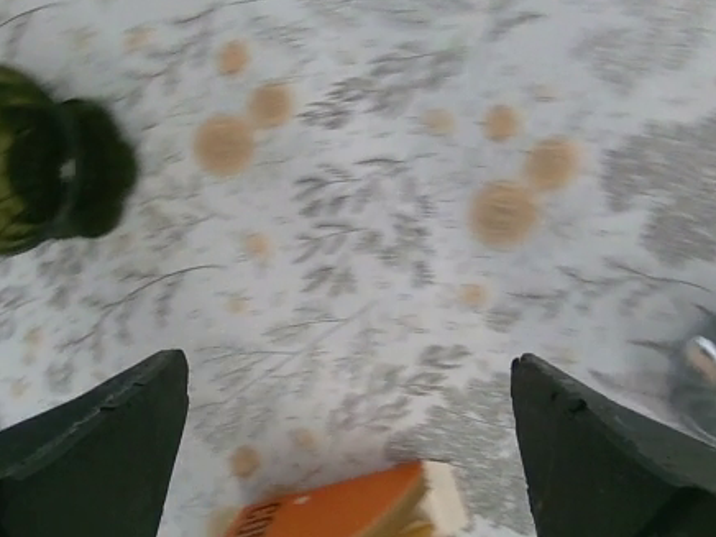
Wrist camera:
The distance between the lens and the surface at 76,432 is 4in.
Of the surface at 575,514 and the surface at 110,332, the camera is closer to the surface at 575,514.
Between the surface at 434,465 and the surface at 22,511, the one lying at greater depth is the surface at 434,465.
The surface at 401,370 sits 16in from the camera.
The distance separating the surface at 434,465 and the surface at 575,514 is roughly 12in.
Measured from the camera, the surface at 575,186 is 15in away.
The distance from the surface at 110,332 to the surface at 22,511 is 15in.
